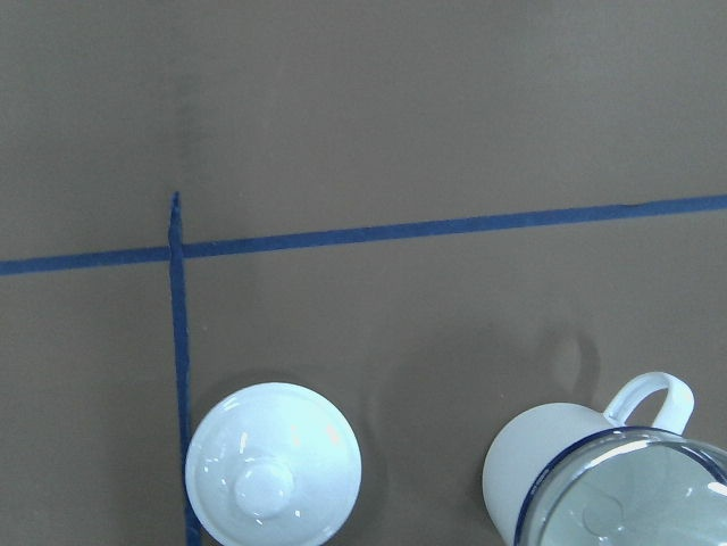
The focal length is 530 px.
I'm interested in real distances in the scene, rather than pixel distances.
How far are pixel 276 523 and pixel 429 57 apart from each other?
0.304 m

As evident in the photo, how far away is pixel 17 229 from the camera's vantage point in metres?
0.340

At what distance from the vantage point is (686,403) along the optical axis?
0.269m

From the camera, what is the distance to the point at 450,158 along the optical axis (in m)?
0.345

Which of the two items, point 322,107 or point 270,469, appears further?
point 322,107

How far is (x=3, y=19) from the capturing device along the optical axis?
1.141 feet

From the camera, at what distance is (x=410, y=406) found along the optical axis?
33.7 cm

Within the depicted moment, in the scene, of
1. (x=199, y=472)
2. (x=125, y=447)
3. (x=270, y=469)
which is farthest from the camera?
(x=125, y=447)

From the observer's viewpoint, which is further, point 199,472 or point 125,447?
point 125,447

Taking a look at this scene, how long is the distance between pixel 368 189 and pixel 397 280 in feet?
0.203

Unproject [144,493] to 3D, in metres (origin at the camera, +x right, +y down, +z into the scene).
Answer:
(-0.138, 0.137, 0.333)

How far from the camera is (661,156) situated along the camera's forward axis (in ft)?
1.133

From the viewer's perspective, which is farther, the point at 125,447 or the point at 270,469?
the point at 125,447

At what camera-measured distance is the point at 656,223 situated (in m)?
0.343

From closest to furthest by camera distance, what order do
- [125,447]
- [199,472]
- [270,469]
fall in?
1. [270,469]
2. [199,472]
3. [125,447]

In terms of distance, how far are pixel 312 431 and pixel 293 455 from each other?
0.058 ft

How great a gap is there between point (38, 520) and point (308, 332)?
0.677 ft

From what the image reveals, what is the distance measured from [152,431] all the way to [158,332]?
63 millimetres

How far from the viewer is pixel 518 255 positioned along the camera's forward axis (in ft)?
1.120

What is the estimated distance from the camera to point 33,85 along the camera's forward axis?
13.60 inches

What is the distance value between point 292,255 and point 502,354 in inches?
5.87

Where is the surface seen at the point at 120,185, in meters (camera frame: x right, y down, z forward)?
(-0.157, -0.058, 0.342)

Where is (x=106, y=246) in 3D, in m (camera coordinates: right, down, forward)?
(-0.166, -0.019, 0.340)
